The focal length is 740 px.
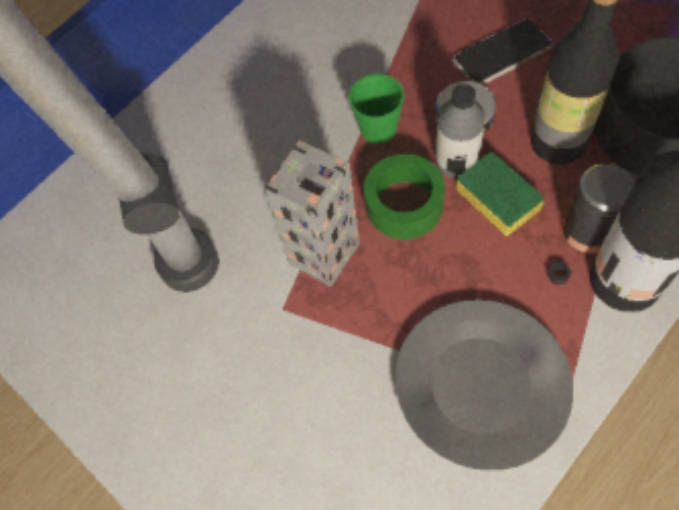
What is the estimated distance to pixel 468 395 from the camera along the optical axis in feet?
3.020

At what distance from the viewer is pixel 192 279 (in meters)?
0.985

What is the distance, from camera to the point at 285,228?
906 mm

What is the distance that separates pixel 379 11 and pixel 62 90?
2.266ft

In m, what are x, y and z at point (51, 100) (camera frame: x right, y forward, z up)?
(-0.258, 0.644, 0.138)

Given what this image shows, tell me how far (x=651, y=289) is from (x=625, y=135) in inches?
8.69

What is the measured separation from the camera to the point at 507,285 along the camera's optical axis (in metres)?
0.982

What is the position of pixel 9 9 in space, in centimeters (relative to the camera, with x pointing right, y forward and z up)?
(-26.2, 56.5, 19.5)

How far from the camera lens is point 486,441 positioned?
891 mm

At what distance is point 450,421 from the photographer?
0.908 metres

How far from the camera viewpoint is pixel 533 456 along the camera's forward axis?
86.8 cm

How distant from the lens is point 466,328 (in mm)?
952

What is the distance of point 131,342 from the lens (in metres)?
0.989

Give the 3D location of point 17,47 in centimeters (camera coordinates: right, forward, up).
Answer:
(-26.4, 58.5, 16.9)
